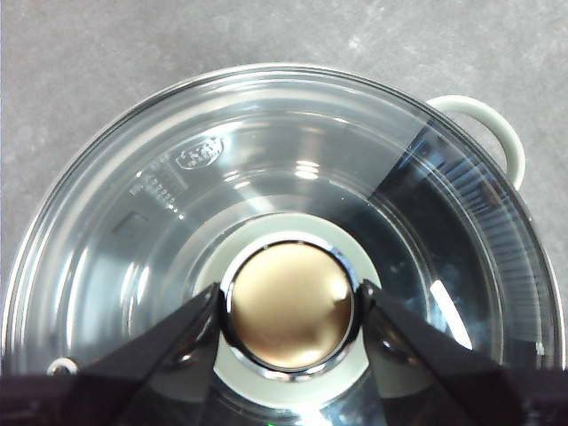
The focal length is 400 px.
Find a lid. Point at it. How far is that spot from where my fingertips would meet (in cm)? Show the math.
Where the fingertips would meet: pixel (290, 294), depth ≈ 13.3 cm
Lid: pixel (243, 154), depth ≈ 19.4 cm
Forward = object depth - fingertip depth = 19.4 - 13.3 = 6.1 cm
Right of the fingertips ≈ -2.3 cm
Down from the fingertips ≈ -5.5 cm
Straight-line distance = √(forward² + right² + down²) = √(6.1² + (-2.3)² + (-5.5)²) = 8.5 cm
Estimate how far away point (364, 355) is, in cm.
12.6
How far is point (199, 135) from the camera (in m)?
0.184
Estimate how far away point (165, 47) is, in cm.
36.5
